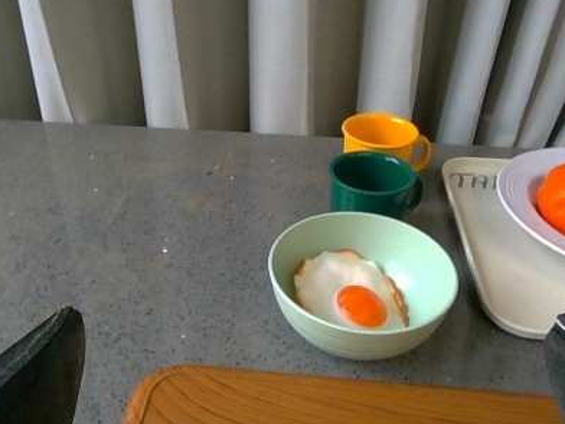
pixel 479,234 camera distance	54.0 centimetres.
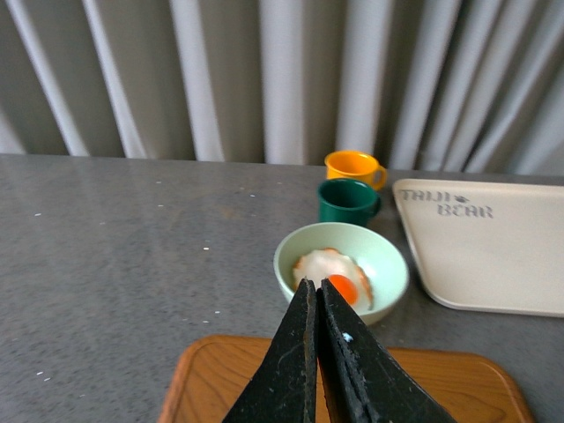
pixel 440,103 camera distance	57.0 centimetres.
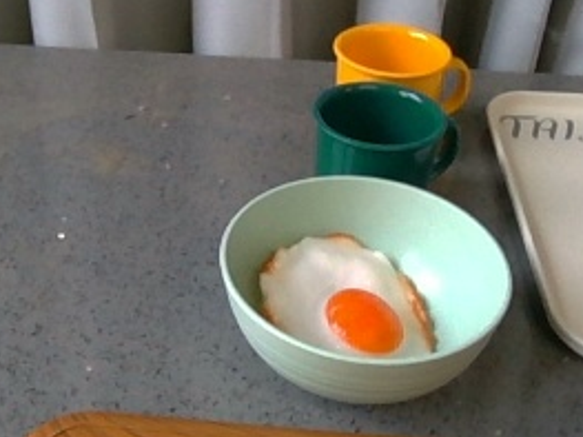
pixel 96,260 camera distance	47.7 centimetres.
